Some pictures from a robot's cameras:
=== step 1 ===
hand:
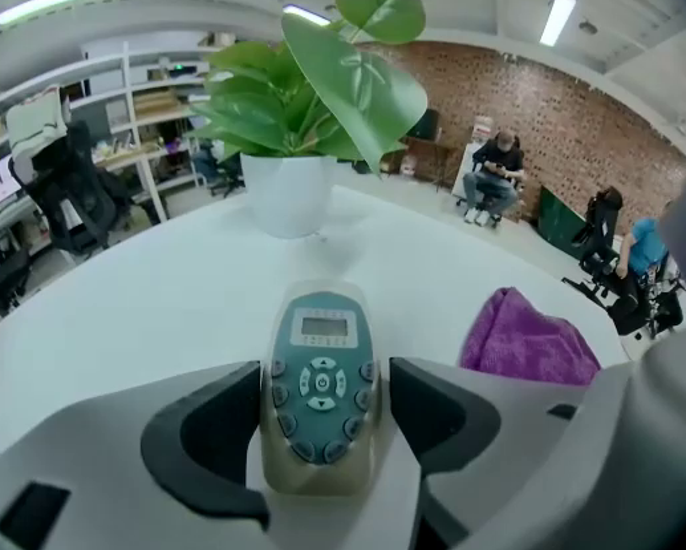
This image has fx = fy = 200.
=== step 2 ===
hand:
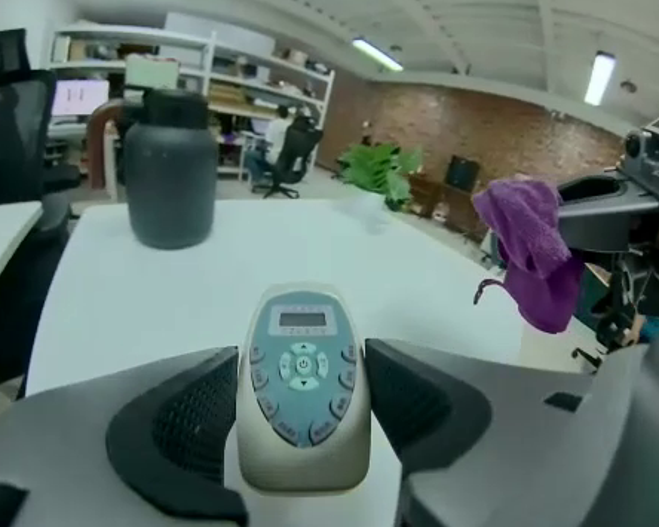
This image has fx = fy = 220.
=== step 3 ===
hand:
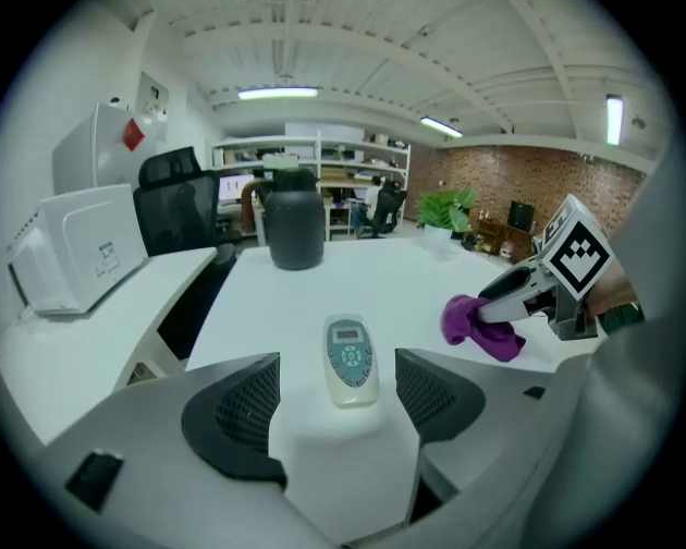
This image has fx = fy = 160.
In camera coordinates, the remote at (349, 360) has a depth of 16.0 centimetres.
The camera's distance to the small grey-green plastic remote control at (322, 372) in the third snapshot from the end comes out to 9.7 centimetres.
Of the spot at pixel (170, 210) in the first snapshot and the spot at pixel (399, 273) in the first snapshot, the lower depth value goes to the spot at pixel (399, 273) in the first snapshot.
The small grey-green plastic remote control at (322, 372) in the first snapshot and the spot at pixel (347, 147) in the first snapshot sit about 16.6 centimetres from each other.
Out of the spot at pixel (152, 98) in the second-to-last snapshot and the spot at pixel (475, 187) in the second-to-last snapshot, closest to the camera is the spot at pixel (152, 98) in the second-to-last snapshot.
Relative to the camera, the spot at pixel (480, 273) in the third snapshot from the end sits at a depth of 20.2 centimetres.
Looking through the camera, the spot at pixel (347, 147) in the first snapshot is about 15.1 centimetres away.
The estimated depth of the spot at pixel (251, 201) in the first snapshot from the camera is 18.9 centimetres.
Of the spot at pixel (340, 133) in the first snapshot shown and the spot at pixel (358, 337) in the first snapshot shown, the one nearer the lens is the spot at pixel (358, 337) in the first snapshot shown.
